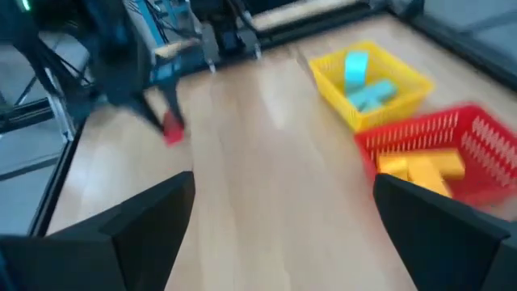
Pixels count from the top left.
- Sharing only one half of the picture, right or left, which half would mostly show the yellow basket located at (386, 67)?
A: right
B: left
- A
- To shove the yellow block located at (424, 175) toward the middle of the image, which side of it do you press on, left or right?
A: right
B: left
- A
- To push the yellow basket located at (386, 67) off the farther of the photo's left and right edges, which side of it do I poke, left or right?
A: left
B: right
- B
